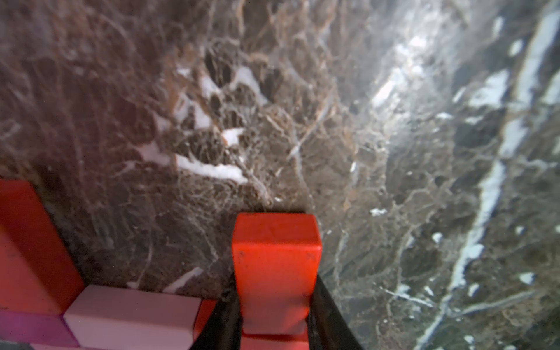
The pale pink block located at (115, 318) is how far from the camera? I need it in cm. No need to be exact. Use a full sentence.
Looking through the camera, the pale pink block located at (115, 318) is about 9 centimetres away.
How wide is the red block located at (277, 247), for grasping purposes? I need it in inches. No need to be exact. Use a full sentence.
Width-wise, the red block located at (277, 247) comes in at 1 inch.
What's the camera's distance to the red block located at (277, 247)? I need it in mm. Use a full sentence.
Seen from the camera, the red block located at (277, 247) lies at a depth of 62 millimetres.
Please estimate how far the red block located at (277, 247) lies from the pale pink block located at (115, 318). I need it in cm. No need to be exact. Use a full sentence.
Measured in 3D, the distance from the red block located at (277, 247) to the pale pink block located at (115, 318) is 9 centimetres.
